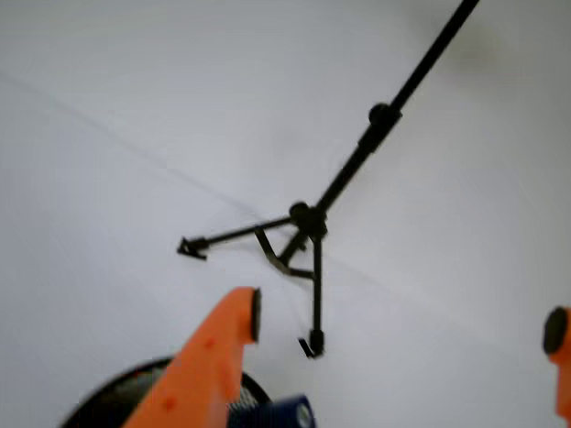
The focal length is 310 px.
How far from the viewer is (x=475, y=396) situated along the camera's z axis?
0.36 meters

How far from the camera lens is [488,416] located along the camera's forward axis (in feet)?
1.15

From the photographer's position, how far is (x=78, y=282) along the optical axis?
0.26 m

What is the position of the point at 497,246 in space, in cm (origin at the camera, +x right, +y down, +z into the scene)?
(27.0, 4.2, 39.1)

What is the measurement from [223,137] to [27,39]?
10.86 inches

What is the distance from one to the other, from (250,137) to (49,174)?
21.8cm

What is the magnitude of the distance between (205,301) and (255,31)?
291 millimetres

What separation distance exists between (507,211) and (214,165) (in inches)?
14.61

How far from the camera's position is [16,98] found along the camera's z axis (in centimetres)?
40.4

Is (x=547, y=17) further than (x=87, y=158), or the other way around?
(x=87, y=158)

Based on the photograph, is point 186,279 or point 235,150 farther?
point 235,150

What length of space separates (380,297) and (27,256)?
388 millimetres

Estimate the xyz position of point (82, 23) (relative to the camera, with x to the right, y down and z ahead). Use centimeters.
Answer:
(-24.1, -22.7, 37.9)

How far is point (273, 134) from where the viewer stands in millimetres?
391

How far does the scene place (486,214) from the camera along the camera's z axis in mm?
379

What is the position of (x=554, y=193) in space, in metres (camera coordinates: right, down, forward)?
(0.312, -0.023, 0.354)

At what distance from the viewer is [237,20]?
1.141 feet

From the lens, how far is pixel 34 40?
0.40 metres

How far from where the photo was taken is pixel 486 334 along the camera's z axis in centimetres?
43.4

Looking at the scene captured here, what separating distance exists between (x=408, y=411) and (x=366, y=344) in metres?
0.07

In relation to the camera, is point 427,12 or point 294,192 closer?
point 427,12
